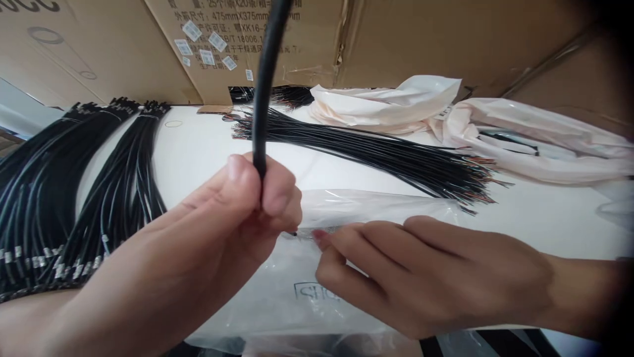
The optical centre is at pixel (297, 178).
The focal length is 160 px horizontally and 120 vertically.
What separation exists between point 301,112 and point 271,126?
14.5cm

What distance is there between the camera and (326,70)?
14.92 inches

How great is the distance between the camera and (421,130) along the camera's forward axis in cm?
39.6

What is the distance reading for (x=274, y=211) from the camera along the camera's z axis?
0.063 m

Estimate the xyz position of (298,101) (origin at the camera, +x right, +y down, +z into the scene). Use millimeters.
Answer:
(3, -306, 470)

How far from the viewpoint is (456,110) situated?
1.116ft

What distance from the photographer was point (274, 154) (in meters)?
0.339

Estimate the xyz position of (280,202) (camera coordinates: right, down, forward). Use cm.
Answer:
(-0.7, 1.3, 6.3)

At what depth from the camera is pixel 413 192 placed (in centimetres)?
28.2

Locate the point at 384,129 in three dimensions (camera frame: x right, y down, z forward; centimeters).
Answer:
(21.3, -15.9, 38.4)

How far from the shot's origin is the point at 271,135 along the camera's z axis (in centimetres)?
36.0

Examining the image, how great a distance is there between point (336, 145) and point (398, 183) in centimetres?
15.4

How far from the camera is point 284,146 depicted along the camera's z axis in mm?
353

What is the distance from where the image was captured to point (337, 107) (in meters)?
0.356
